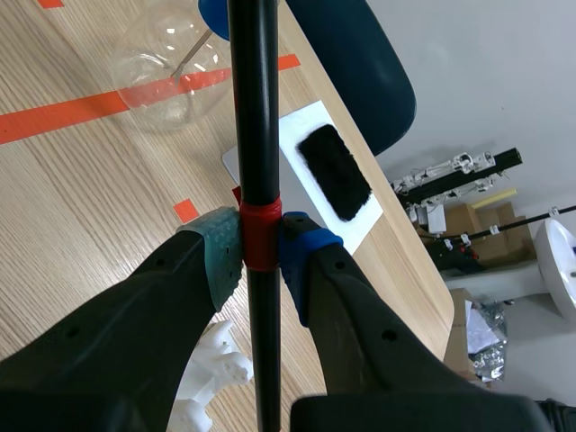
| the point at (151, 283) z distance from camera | 7.6 cm. |
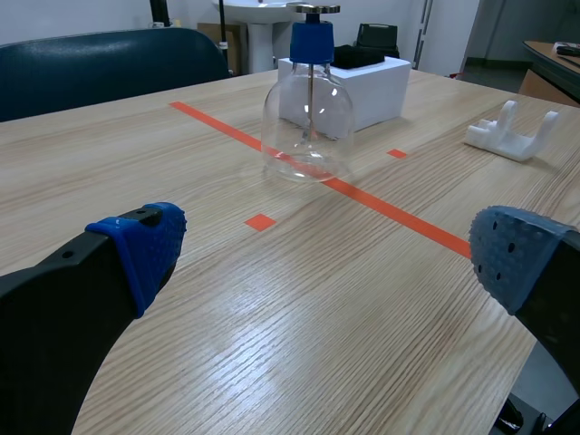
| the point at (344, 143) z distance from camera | 35.2 cm. |
